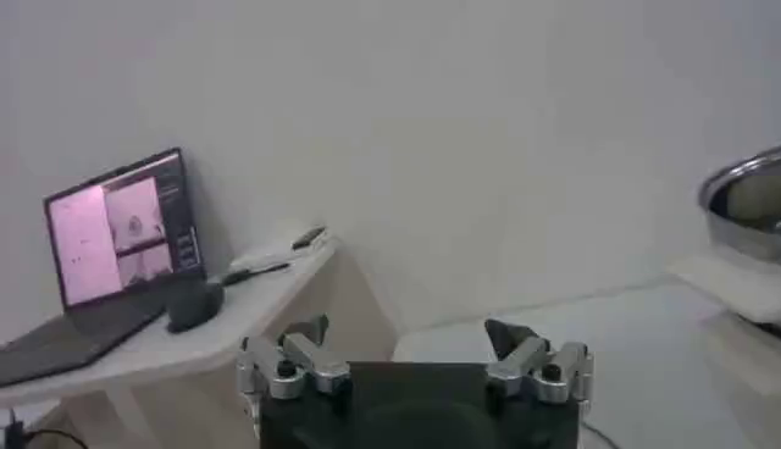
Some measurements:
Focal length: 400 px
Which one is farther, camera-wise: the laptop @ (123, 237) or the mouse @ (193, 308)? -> The laptop.
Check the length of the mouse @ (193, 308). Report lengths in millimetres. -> 79 mm.
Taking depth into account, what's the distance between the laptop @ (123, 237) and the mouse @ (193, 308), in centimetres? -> 38.4 cm.
